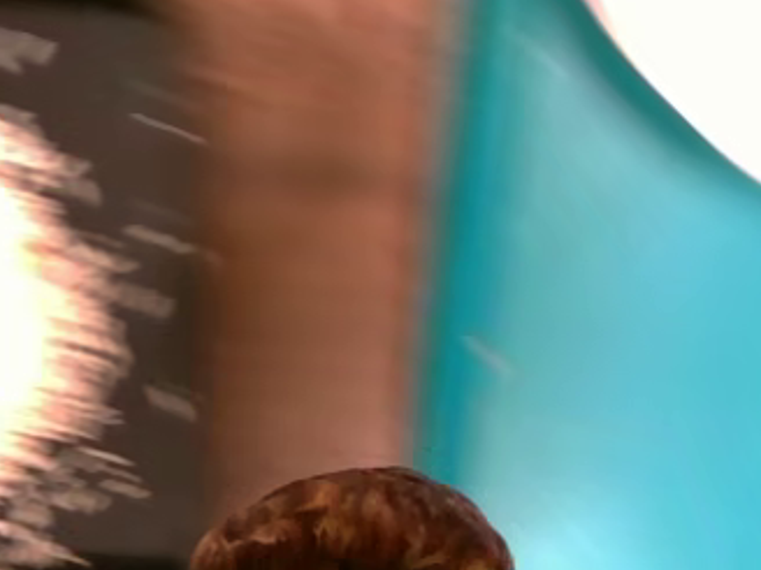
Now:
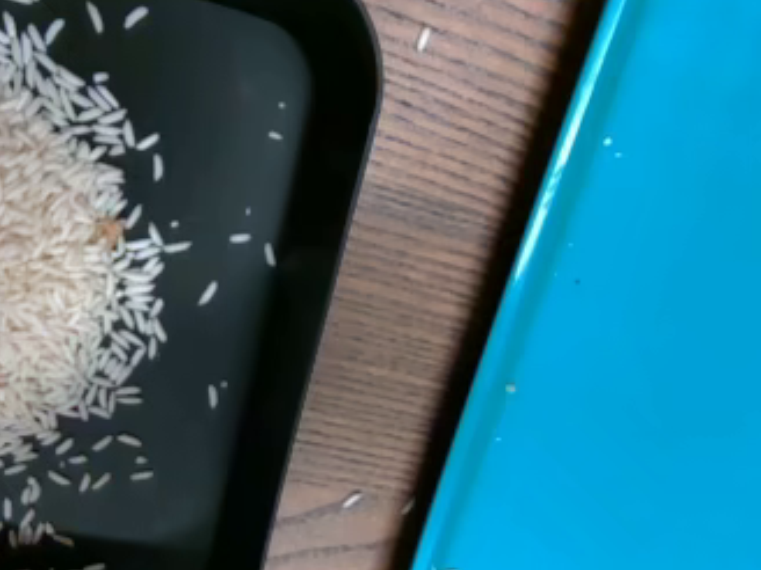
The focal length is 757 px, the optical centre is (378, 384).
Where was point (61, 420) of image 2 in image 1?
[43, 443]
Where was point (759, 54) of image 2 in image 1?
out of view
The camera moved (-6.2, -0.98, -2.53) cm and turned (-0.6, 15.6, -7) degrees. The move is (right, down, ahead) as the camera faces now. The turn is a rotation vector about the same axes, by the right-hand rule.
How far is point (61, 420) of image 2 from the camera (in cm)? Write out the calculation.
In image 1: (43, 443)
Lens distortion: small
Without the rotation = (43, 443) rotated by (0.6, -15.6, 7) degrees = (-250, 382)
Parallax in x = -250 − 61 = -311 px
Pixels from centre = -250 − 378 = -628 px
Depth = (focal length × move right − pixels from centre × move ahead) / parallax = (757 × (-6.2) − (-628) × (-2.53)) / (-311) = (-4693.4 − 1588.84) / (-311) = -6282.24 / (-311) = 20.2 cm
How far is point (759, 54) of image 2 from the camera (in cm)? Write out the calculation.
In image 1: out of view, so can't triangulate
Estimated depth ≈ 20.3 cm
